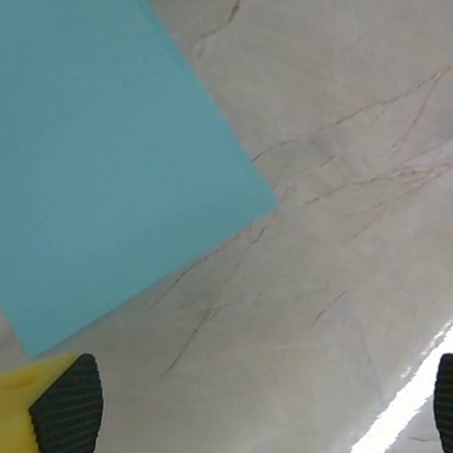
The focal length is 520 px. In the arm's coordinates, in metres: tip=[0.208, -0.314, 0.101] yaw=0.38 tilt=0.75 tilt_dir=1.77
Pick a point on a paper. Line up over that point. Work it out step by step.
Paper: pixel (81, 158)
Going straight down, the gripper lands at: (223, 359)
Error right in the picture ≈ -0.051 m
Error up in the picture ≈ 0.068 m
Picture right, in the arm's axes = (cos(yaw), sin(yaw)) = (cos(0.38), sin(0.38)) = (0.929, 0.371)
Picture up, in the arm's axes = (-sin(yaw), cos(yaw)) = (-0.371, 0.929)
Move = error right × picture right + error up × picture up = -0.051 × (0.929, 0.371) + 0.068 × (-0.371, 0.929) = (-0.073, 0.044) m
New position = tip + move = (0.208, -0.314) + (-0.073, 0.044) = (0.135, -0.270) m
Distance to move = √((-0.073)² + 0.044²) = 0.085 m
Lined up already (within 0.02 m)? 0.085 ≥ 0.02, so no
